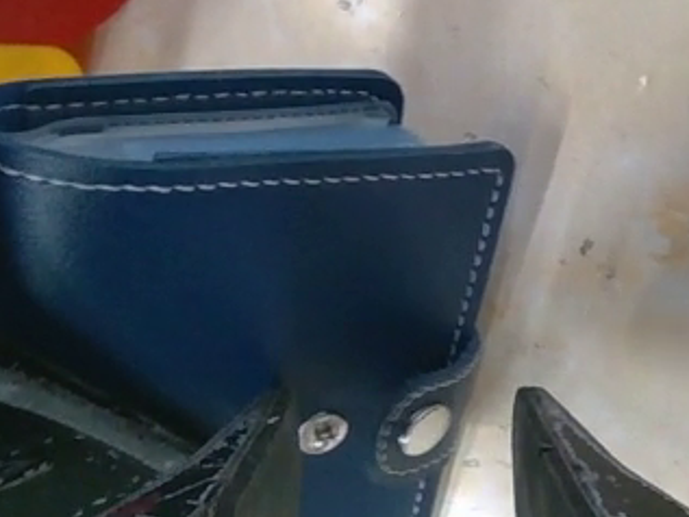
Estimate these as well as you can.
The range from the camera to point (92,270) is 5 inches.
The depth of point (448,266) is 6 inches.
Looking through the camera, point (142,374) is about 5 inches away.
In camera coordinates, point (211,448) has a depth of 5 inches.
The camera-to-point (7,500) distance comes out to 5 inches.
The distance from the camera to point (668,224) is 6 inches.
